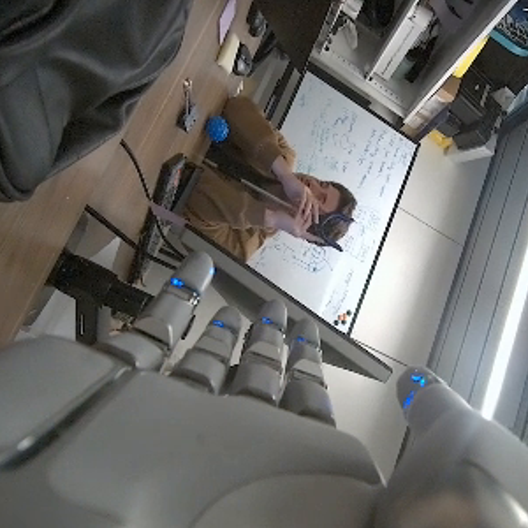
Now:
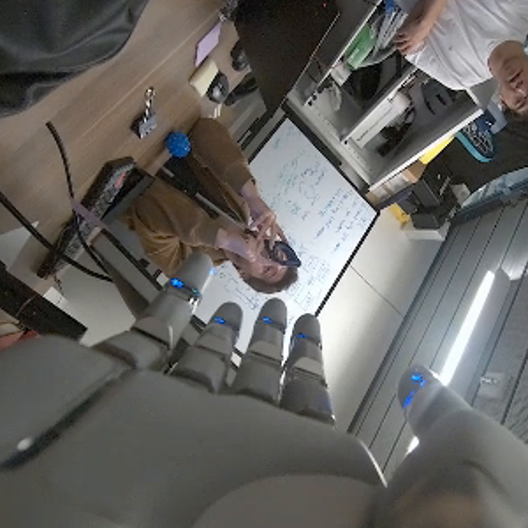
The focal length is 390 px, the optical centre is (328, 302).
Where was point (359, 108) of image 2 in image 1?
[378, 37]
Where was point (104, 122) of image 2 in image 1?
[156, 125]
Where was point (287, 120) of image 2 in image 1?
[308, 73]
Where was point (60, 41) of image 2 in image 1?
[140, 55]
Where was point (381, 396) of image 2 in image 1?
[453, 331]
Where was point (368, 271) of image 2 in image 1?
[418, 208]
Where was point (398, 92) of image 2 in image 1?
[418, 6]
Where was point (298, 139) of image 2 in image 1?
[322, 90]
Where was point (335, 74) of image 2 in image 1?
[347, 9]
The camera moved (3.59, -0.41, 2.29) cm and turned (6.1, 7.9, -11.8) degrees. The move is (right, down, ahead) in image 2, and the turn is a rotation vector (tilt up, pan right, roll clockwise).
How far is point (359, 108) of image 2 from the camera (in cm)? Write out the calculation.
Same point in image 1: (378, 37)
Lens distortion: small, but non-square pixels can throw off triangulation
Estimated depth ≈ 238.6 cm
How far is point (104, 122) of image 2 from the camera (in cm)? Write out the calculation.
Same point in image 1: (156, 125)
Lens distortion: small, but non-square pixels can throw off triangulation
Estimated depth ≈ 62.9 cm
